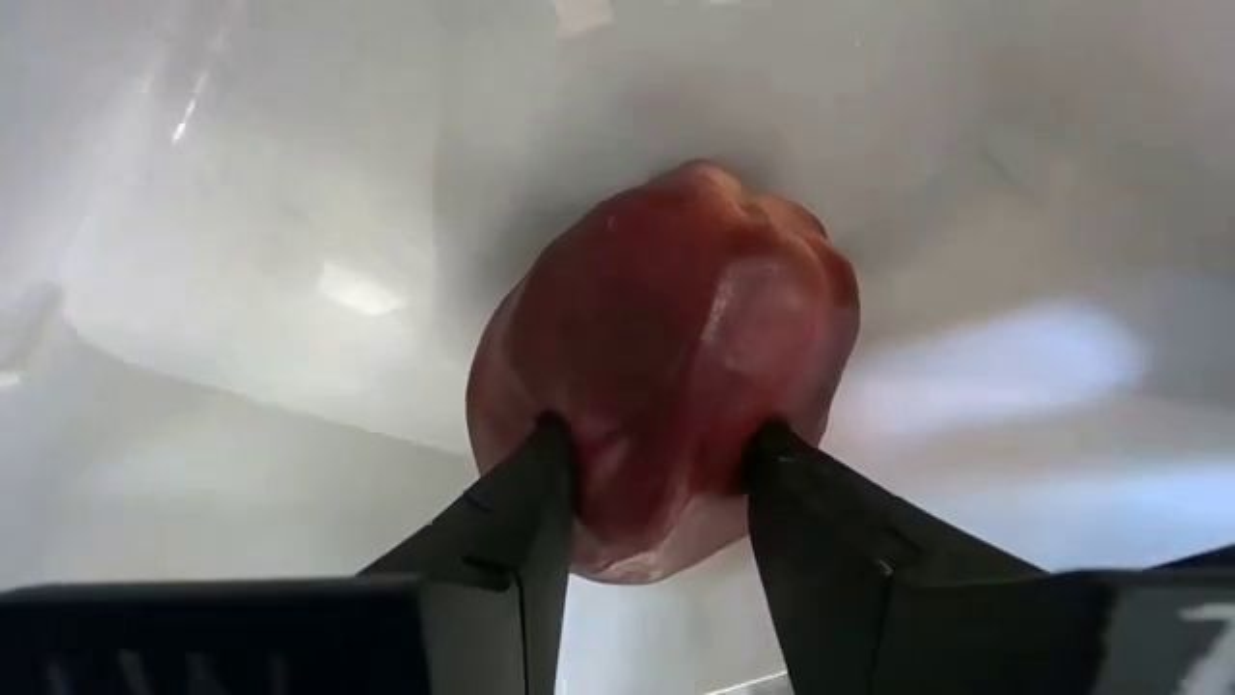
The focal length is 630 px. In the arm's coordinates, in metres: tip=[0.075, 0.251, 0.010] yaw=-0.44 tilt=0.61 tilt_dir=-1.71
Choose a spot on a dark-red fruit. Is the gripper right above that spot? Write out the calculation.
Dark-red fruit: pixel (666, 329)
Going straight down, the gripper lands at: (672, 456)
Offset right in the image ≈ -0.002 m
Offset up in the image ≈ 0.027 m
Image right, in the arm's axes = (cos(yaw), sin(yaw)) = (cos(-0.44), sin(-0.44)) = (0.905, -0.426)
Image up, in the arm's axes = (-sin(yaw), cos(yaw)) = (0.426, 0.905)
Move = offset right · image right + offset up · image up = -0.002 · (0.905, -0.426) + 0.027 · (0.426, 0.905) = (0.010, 0.025) m
Target = tip + move = (0.075, 0.251) + (0.010, 0.025) = (0.085, 0.276) m
Length of the move = √(0.010² + 0.025²) = 0.027 m
Lined up (within 0.02 m)? 0.027 ≥ 0.02, so no
